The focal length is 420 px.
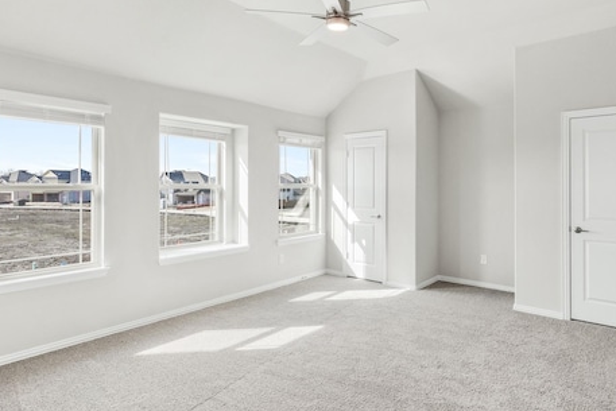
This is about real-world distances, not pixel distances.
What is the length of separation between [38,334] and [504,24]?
16.5ft

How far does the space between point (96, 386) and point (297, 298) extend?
2412mm

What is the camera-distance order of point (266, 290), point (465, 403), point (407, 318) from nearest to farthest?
point (465, 403), point (407, 318), point (266, 290)

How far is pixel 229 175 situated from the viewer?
17.2 feet

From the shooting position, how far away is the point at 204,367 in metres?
3.26

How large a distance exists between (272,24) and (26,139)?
95.4 inches

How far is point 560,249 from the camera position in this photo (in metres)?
4.06

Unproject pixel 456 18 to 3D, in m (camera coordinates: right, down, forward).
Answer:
(1.45, -1.83, 3.89)

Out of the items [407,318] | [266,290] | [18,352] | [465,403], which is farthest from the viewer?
[266,290]

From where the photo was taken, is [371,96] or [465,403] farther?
[371,96]

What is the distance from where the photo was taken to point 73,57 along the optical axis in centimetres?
353

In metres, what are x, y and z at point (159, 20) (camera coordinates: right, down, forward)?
(-1.25, -1.57, 3.52)

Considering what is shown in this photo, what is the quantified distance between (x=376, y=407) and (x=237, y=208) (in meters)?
3.14

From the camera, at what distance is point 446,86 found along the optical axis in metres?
5.22

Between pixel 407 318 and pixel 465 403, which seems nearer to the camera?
pixel 465 403

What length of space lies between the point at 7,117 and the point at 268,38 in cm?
239

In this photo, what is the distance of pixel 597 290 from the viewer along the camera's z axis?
388 centimetres

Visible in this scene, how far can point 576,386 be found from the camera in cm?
282

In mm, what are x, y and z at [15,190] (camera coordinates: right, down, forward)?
(-2308, -130, 3475)

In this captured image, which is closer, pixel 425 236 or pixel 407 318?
pixel 407 318

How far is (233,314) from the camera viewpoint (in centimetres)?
448

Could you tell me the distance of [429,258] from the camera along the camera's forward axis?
565 cm

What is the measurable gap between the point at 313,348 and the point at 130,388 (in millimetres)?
1372
